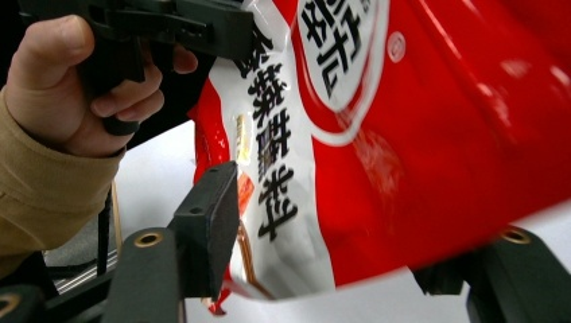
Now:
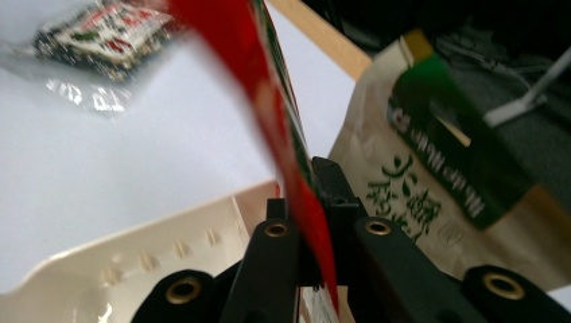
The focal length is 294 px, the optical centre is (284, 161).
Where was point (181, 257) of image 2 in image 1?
out of view
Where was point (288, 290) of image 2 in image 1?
on the gripper
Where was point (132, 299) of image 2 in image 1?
out of view
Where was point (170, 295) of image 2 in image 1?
on the gripper
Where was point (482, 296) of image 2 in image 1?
on the gripper
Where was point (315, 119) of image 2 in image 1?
out of view
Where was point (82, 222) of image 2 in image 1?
out of view
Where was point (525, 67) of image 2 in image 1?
out of view
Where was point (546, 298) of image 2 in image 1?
on the gripper
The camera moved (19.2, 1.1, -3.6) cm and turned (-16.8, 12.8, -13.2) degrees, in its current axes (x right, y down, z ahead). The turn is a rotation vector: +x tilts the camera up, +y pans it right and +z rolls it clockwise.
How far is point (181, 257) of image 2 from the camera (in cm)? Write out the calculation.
Match in image 1: out of view, so can't triangulate
Depth by eye ≈ 23.2 cm
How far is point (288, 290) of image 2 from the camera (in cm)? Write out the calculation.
Match in image 1: it moves with the camera, so can't triangulate
Depth by eye ≈ 5.2 cm
